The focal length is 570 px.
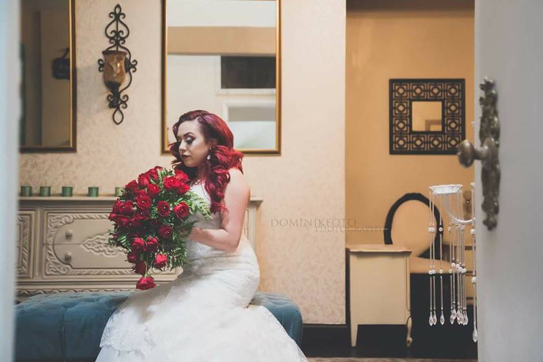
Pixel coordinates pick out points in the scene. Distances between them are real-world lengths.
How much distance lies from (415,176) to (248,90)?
206cm

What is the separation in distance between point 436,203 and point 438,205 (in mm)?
76

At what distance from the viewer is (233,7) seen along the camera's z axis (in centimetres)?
427

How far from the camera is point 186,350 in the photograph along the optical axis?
2049 mm

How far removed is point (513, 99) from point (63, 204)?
350 cm

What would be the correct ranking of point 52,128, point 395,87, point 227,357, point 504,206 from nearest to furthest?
point 504,206
point 227,357
point 52,128
point 395,87

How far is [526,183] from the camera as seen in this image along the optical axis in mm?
831

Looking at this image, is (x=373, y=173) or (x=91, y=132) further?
(x=373, y=173)

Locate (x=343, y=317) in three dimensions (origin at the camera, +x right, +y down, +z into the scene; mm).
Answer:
(540, 1018, 4270)

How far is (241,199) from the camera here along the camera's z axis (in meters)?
2.63

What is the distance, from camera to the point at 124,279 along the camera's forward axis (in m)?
3.90

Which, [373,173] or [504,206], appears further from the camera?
[373,173]

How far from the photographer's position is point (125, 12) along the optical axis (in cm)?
424

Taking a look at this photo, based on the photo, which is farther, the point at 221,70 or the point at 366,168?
the point at 366,168

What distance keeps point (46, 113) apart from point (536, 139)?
399cm

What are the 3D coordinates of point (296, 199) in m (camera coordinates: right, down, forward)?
(0.19, 0.14, 4.29)

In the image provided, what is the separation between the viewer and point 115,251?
153 inches

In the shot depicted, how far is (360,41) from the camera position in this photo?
5465mm

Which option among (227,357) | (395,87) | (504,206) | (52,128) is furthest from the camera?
(395,87)

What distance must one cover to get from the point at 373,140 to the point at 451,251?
2.19m

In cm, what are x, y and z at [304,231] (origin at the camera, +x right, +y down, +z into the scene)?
(25, 38, 428)

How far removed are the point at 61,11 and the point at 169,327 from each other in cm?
296

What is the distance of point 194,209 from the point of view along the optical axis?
2332 mm
